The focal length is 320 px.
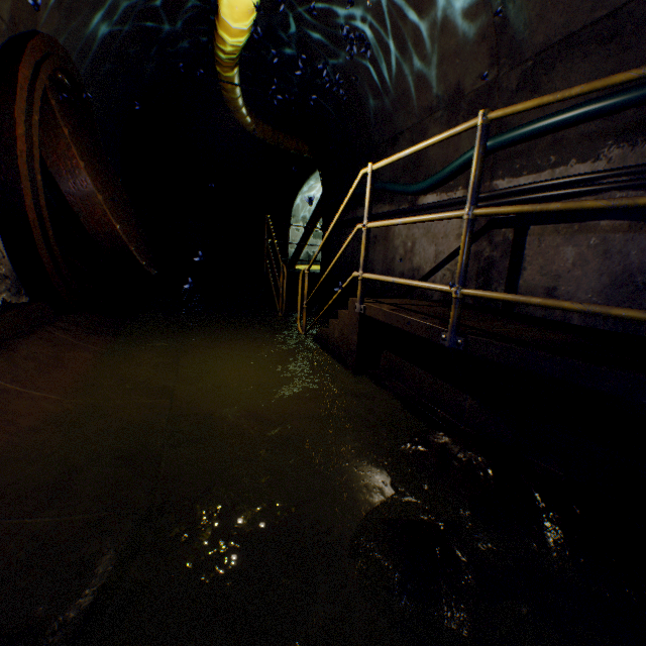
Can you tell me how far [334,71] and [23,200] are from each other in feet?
15.5

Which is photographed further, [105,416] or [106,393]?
[106,393]

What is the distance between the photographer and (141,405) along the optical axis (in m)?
2.60

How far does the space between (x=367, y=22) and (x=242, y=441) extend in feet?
16.9

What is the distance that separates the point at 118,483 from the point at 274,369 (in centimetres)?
230

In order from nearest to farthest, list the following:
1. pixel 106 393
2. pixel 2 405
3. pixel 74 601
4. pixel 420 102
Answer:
pixel 74 601 → pixel 2 405 → pixel 106 393 → pixel 420 102

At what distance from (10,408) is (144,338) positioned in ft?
7.51

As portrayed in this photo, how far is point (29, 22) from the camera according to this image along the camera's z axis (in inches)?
123

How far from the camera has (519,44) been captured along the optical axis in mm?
2904

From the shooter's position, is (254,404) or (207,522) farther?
(254,404)

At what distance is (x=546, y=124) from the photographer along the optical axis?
268 cm

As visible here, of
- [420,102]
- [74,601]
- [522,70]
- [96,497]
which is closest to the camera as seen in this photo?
[74,601]

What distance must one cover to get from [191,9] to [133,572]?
6.66 meters

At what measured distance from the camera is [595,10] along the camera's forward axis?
2.37 m

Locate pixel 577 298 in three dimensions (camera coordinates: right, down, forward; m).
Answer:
(2.08, -0.20, 2.63)

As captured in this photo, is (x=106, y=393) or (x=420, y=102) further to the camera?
(x=420, y=102)

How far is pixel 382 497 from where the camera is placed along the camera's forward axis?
196 cm

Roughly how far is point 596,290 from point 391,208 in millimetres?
3229

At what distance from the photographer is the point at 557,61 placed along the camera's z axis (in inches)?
105

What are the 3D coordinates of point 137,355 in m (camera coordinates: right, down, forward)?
(-2.11, 0.37, 3.68)

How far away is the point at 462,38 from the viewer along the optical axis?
11.0ft

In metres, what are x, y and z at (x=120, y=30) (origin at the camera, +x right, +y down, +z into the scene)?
(-2.79, -4.03, 4.45)

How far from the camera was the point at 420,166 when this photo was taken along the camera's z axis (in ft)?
14.5
